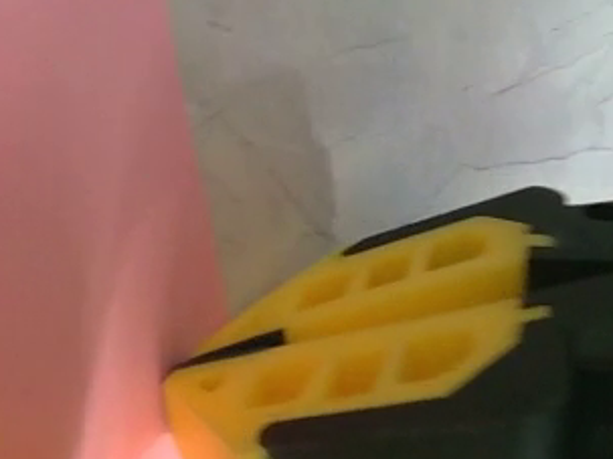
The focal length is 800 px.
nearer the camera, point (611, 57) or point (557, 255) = point (557, 255)
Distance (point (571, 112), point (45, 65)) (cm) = 14.5
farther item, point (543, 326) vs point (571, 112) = point (571, 112)
